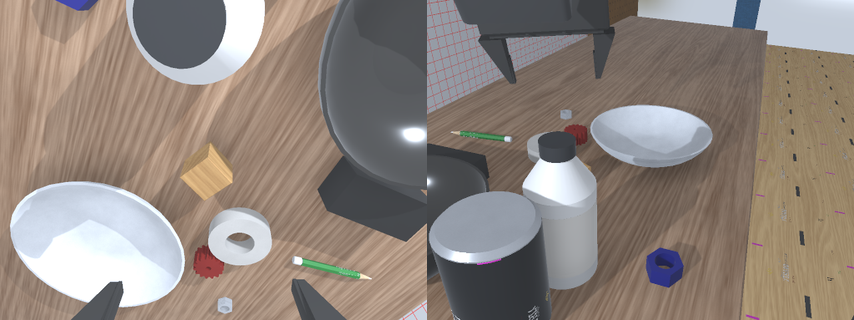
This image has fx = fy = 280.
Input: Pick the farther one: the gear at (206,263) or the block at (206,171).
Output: the gear
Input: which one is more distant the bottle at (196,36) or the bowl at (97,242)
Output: the bowl
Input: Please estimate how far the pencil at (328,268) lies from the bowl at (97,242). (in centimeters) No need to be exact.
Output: 28 centimeters
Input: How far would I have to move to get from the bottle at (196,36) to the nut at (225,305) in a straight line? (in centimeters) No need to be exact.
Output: 37 centimeters
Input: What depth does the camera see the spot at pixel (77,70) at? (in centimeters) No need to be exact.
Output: 24 centimeters
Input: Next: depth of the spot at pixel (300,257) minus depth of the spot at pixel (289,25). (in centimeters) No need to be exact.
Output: 12 centimeters
